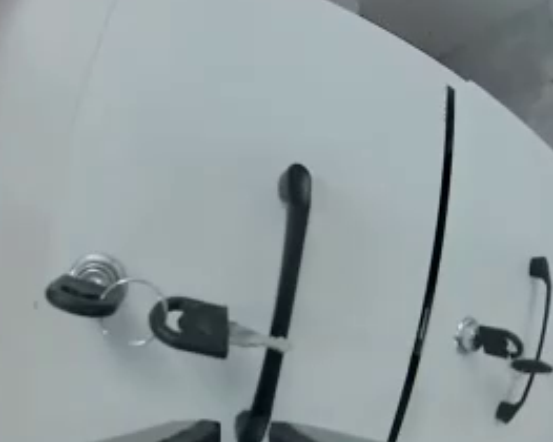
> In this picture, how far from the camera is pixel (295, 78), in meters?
0.163
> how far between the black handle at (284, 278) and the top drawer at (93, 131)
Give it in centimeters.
10.7
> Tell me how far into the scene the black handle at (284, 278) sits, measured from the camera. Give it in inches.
5.6
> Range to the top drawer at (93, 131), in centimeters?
12.3
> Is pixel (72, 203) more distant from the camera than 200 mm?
No.
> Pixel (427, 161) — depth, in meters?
0.187
